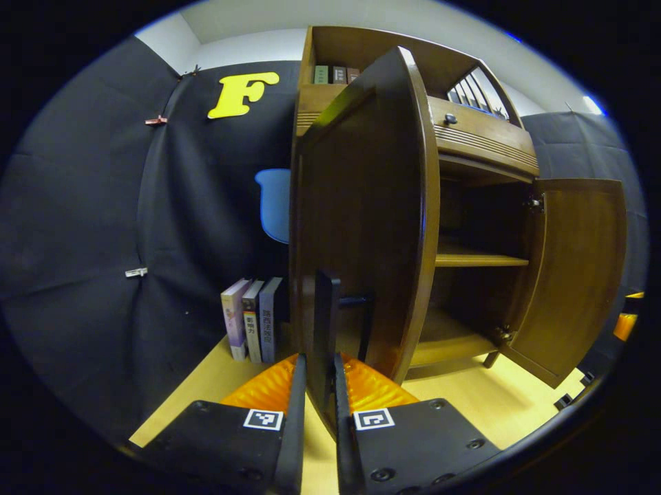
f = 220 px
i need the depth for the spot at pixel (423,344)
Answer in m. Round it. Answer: The camera is 0.52m from the spot at pixel (423,344).
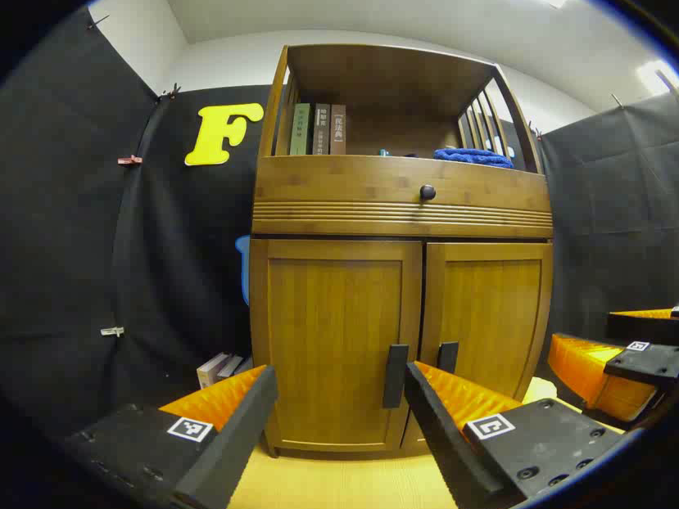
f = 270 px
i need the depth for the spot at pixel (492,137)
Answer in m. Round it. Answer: The camera is 0.57m from the spot at pixel (492,137).
